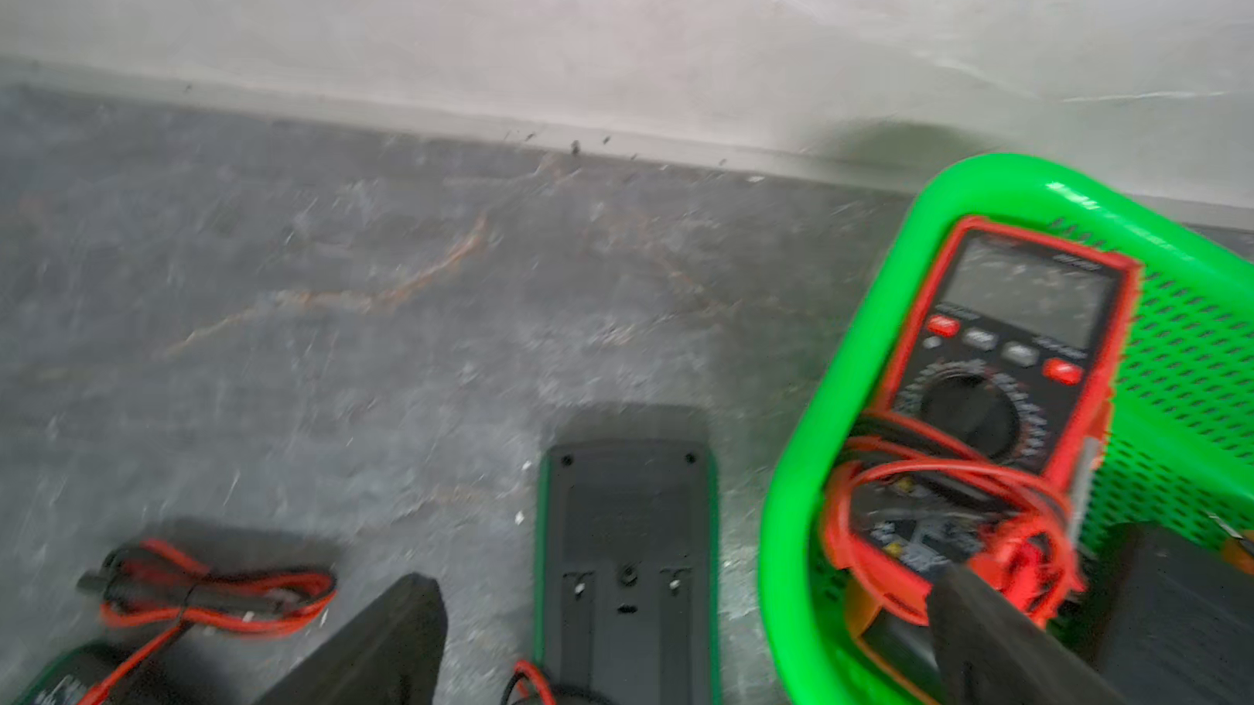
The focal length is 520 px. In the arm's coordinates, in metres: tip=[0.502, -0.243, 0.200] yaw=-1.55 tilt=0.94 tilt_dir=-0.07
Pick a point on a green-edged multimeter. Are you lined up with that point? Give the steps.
Green-edged multimeter: pixel (629, 576)
Where the gripper would land if lowered vertically: (645, 598)
Offset right in the picture ≈ -0.007 m
Offset up in the picture ≈ 0.007 m
Picture right, in the arm's axes = (cos(yaw), sin(yaw)) = (cos(-1.55), sin(-1.55)) = (0.021, -1.000)
Picture up, in the arm's axes = (-sin(yaw), cos(yaw)) = (1.000, 0.021)
Move = offset right × picture right + offset up × picture up = -0.007 × (0.021, -1.000) + 0.007 × (1.000, 0.021) = (0.007, 0.007) m
Goal = tip + move = (0.502, -0.243) + (0.007, 0.007) = (0.509, -0.236) m
Distance to move = √(0.007² + 0.007²) = 0.010 m
Lined up (within 0.02 m)? 0.010 < 0.02, so yes
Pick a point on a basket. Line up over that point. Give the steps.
Basket: pixel (790, 510)
Where the gripper would land if lowered vertically: (645, 598)
Offset right in the picture ≈ 0.049 m
Offset up in the picture ≈ 0.026 m
Picture right, in the arm's axes = (cos(yaw), sin(yaw)) = (cos(-1.55), sin(-1.55)) = (0.021, -1.000)
Picture up, in the arm's axes = (-sin(yaw), cos(yaw)) = (1.000, 0.021)
Move = offset right × picture right + offset up × picture up = 0.049 × (0.021, -1.000) + 0.026 × (1.000, 0.021) = (0.027, -0.048) m
Goal = tip + move = (0.502, -0.243) + (0.027, -0.048) = (0.529, -0.291) m
Distance to move = √(0.027² + (-0.048)²) = 0.055 m
Lined up before moving (within 0.02 m)? 0.055 ≥ 0.02, so no
